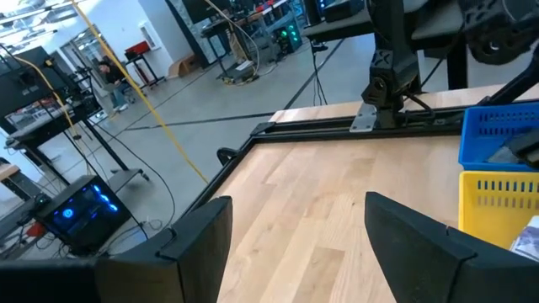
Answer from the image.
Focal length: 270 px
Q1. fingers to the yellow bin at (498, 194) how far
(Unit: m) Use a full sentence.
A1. From the fingertips, the distance to the yellow bin at (498, 194) comes to 0.372 m.

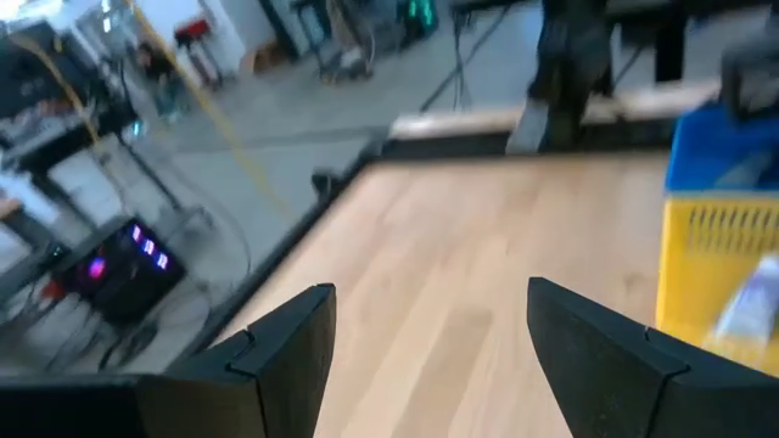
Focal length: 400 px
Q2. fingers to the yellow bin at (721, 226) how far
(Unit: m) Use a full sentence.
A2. From the fingertips, the distance to the yellow bin at (721, 226) comes to 0.362 m.

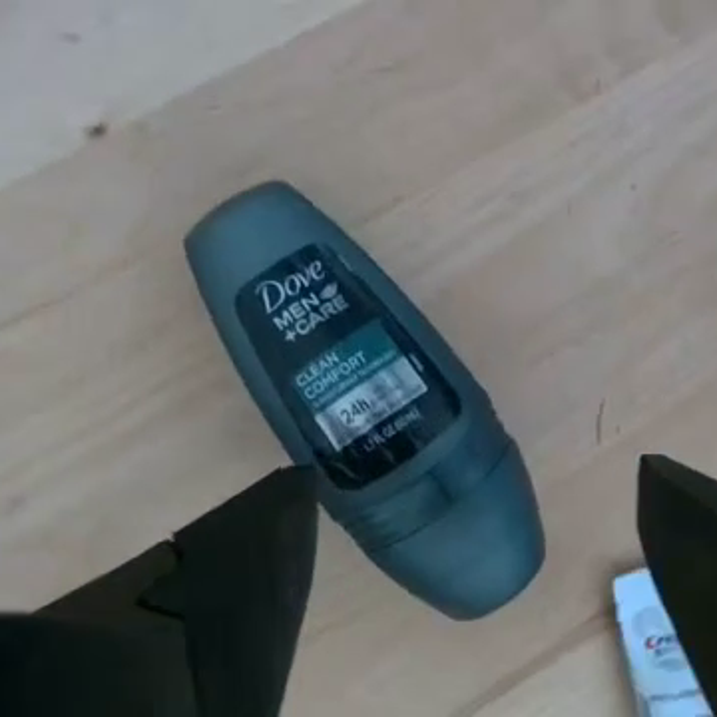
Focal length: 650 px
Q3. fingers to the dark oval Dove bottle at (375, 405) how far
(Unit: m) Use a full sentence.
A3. From the fingertips, the distance to the dark oval Dove bottle at (375, 405) comes to 0.034 m.

